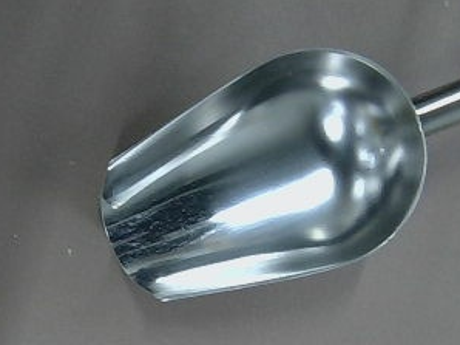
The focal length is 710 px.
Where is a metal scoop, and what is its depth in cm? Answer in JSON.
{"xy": [264, 208], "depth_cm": 33.3}
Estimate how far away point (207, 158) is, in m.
0.332
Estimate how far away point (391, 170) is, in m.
0.323
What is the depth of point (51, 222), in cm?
34.5
